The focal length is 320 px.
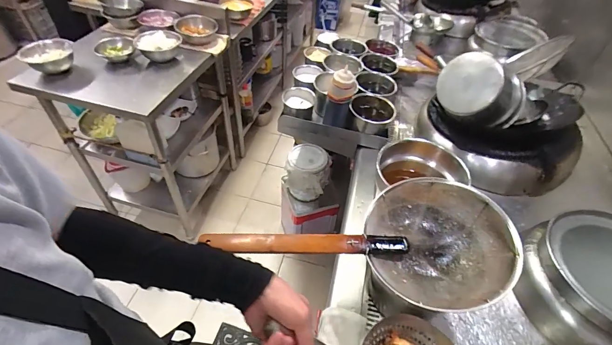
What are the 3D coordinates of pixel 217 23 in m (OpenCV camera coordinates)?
(-0.389, -0.653, 1.396)

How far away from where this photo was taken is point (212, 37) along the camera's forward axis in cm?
137.9

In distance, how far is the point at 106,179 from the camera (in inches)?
63.60

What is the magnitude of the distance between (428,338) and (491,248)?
0.223 metres

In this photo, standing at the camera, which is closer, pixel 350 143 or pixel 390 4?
pixel 350 143

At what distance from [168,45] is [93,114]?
0.509m

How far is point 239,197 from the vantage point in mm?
1918

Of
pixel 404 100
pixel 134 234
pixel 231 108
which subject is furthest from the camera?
pixel 231 108

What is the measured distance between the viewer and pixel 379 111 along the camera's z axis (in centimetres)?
111.4

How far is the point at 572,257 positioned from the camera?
778 millimetres

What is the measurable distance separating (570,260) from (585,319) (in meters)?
0.130

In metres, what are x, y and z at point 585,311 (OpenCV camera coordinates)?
(0.642, 0.319, 0.730)

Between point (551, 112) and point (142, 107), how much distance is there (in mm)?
1406

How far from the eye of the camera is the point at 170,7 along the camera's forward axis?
1.413 m

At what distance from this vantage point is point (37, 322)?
0.202 meters

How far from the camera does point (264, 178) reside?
6.654ft

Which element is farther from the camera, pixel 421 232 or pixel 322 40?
pixel 322 40

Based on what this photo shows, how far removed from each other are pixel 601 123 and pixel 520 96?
71.2 cm

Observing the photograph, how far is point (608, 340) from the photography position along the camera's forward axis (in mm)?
697

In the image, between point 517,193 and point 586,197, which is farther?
point 586,197

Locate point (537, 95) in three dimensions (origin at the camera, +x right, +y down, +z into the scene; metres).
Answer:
(0.844, -0.281, 1.160)

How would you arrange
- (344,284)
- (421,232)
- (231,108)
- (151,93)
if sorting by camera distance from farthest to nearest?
1. (231,108)
2. (151,93)
3. (344,284)
4. (421,232)

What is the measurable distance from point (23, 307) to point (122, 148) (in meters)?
1.243
